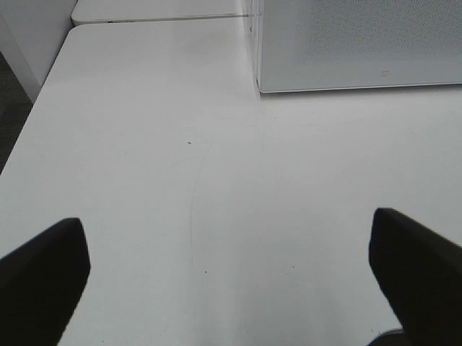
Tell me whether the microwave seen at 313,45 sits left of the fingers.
No.
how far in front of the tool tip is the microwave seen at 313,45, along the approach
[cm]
39.9 centimetres.
